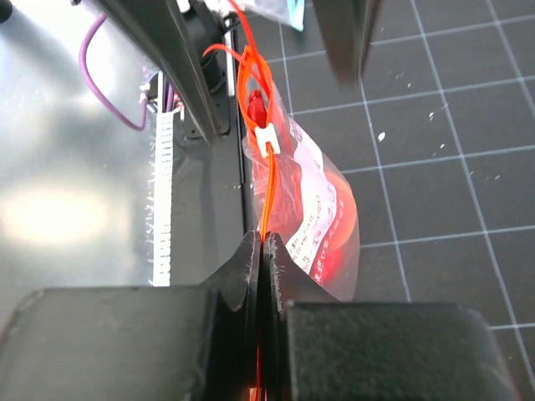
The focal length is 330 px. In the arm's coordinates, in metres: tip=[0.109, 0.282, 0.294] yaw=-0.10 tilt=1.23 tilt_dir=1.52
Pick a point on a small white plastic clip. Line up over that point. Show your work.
Small white plastic clip: pixel (266, 135)
Spot straight below the gripper: (294, 291)
Error right in the picture ≈ 0.001 m
Error up in the picture ≈ 0.052 m
Picture right, in the arm's axes = (cos(yaw), sin(yaw)) = (cos(-0.10), sin(-0.10)) = (0.995, -0.100)
Picture up, in the arm's axes = (-sin(yaw), cos(yaw)) = (0.100, 0.995)
Move = error right * picture right + error up * picture up = 0.001 * (0.995, -0.100) + 0.052 * (0.100, 0.995) = (0.006, 0.052) m
New position = tip + move = (0.109, 0.282) + (0.006, 0.052) = (0.115, 0.334) m
Length of the move = sqrt(0.006^2 + 0.052^2) = 0.052 m
Lined up before moving (within 0.02 m)? 0.052 >= 0.02, so no
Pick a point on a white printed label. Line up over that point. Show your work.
White printed label: pixel (318, 192)
Spot straight below the gripper: (294, 291)
Error right in the picture ≈ 0.028 m
Error up in the picture ≈ 0.042 m
Picture right, in the arm's axes = (cos(yaw), sin(yaw)) = (cos(-0.10), sin(-0.10)) = (0.995, -0.100)
Picture up, in the arm's axes = (-sin(yaw), cos(yaw)) = (0.100, 0.995)
Move = error right * picture right + error up * picture up = 0.028 * (0.995, -0.100) + 0.042 * (0.100, 0.995) = (0.032, 0.039) m
New position = tip + move = (0.109, 0.282) + (0.032, 0.039) = (0.141, 0.321) m
Length of the move = sqrt(0.032^2 + 0.039^2) = 0.050 m
Lined up before moving (within 0.02 m)? 0.050 >= 0.02, so no
